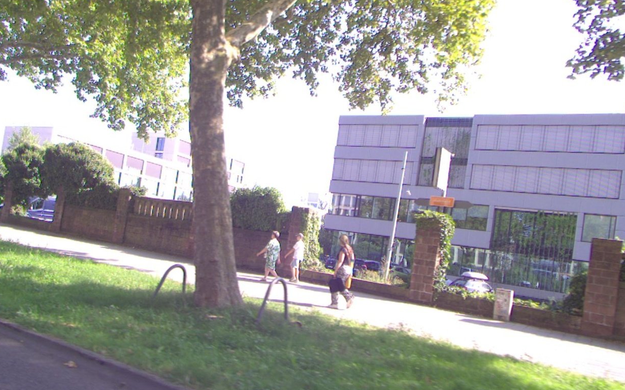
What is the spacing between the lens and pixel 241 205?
63.0 ft

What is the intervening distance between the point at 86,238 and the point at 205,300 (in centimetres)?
1801

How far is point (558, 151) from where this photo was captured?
4574cm

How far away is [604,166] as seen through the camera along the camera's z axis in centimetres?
4375

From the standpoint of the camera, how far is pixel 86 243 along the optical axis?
67.7ft

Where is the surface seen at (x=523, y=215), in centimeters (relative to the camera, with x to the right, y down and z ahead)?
(1931, 189, 4613)

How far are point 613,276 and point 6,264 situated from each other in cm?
1432

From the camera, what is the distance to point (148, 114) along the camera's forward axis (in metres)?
23.2

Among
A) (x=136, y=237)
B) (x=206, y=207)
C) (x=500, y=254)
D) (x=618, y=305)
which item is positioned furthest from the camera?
(x=500, y=254)

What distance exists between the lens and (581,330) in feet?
42.5

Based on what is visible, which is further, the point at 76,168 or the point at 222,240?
the point at 76,168

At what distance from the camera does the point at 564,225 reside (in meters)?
44.5

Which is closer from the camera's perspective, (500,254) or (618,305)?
(618,305)

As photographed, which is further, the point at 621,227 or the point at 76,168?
the point at 621,227

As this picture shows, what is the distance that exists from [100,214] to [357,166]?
35689 mm

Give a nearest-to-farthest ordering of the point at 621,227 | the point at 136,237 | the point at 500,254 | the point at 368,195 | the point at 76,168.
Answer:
the point at 136,237 < the point at 76,168 < the point at 621,227 < the point at 500,254 < the point at 368,195

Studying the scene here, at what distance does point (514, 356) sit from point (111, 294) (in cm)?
664

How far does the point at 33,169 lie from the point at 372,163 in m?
35.2

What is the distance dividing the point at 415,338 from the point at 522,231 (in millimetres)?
41215

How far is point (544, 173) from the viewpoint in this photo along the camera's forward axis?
46.1 metres

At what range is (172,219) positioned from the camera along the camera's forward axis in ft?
68.9

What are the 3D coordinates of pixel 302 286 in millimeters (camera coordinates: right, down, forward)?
(-299, 2736, 15334)

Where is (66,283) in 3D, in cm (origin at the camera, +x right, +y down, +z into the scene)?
(-450, 156, 900)
